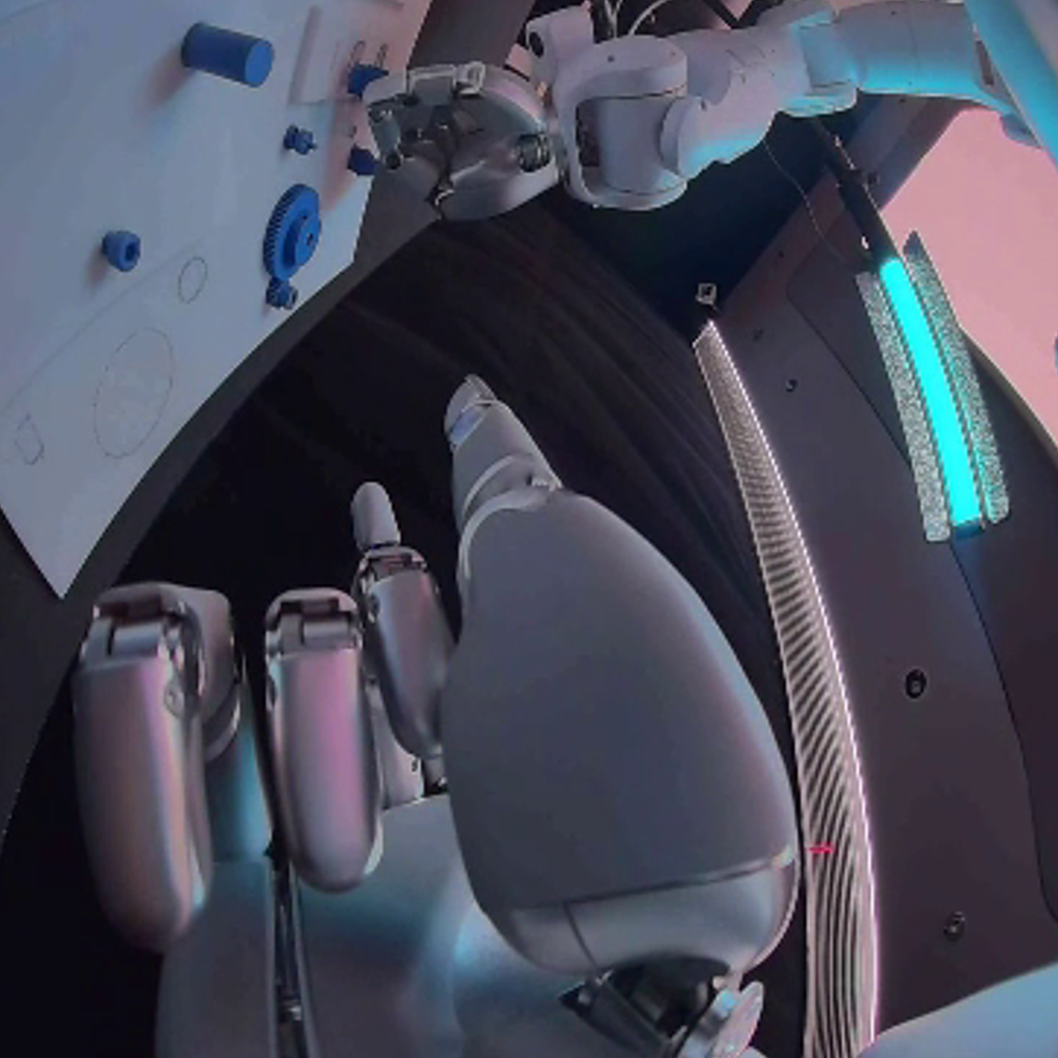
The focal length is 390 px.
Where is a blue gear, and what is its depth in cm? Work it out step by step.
Location: (293, 232)
Opposite edges: (272, 305), (306, 187)
Apparent size = √((306 − 272)² + (305 − 187)²) = 123 px
Physical size ≈ 7.6 cm
Distance = focal length × physical size ÷ apparent size = 390 × 7.6 ÷ 123 = 24.1 cm
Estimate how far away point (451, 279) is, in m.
1.081
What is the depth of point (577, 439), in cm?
108.5
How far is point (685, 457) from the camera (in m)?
1.548
